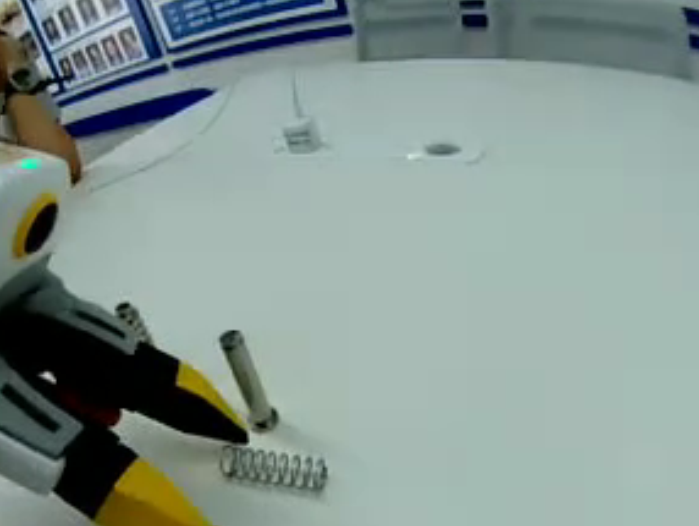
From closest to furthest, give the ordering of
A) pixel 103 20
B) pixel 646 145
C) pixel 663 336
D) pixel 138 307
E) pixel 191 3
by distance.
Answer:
pixel 663 336
pixel 138 307
pixel 646 145
pixel 191 3
pixel 103 20

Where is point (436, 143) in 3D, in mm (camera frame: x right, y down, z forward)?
(102, -139, 579)

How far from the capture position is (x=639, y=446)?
0.677 ft

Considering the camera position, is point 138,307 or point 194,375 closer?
point 194,375

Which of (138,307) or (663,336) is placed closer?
(663,336)

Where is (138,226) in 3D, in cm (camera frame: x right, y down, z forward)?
(-23.0, -4.8, 53.9)

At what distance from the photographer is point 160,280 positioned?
16.42 inches

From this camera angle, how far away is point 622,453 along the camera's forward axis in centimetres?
20.5

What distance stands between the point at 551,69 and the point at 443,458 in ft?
2.913

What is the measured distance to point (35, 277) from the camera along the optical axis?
192mm

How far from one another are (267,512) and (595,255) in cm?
28.1

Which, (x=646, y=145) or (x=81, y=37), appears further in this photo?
(x=81, y=37)

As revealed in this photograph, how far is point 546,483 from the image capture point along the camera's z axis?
0.656 feet

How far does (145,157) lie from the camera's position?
80.7 centimetres

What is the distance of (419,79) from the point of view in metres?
0.904

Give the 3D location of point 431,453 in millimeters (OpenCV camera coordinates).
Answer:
(40, 85, 224)

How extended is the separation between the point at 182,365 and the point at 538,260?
0.812ft

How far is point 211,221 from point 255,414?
0.964 ft

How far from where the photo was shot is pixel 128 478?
0.156 meters

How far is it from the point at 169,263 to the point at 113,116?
337.1 centimetres

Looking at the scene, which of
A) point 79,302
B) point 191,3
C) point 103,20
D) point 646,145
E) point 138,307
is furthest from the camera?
point 103,20

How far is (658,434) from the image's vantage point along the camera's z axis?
21.0 centimetres

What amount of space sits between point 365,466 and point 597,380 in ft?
0.433
